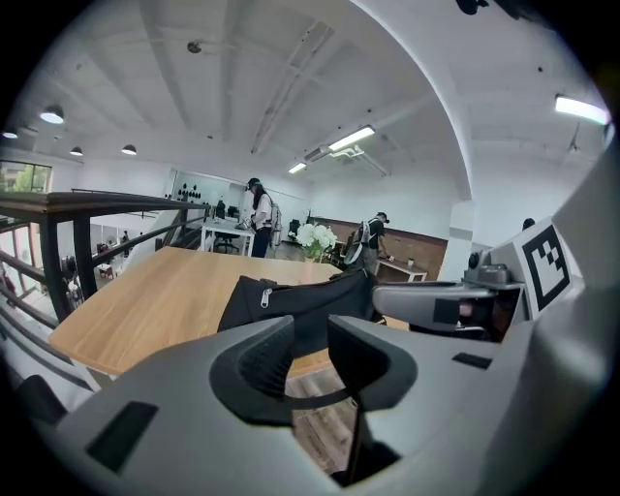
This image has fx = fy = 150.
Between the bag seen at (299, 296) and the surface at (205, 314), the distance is 0.27 m.
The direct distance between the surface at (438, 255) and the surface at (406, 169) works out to 2.06 m.
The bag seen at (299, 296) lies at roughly 0.28 m from the camera.
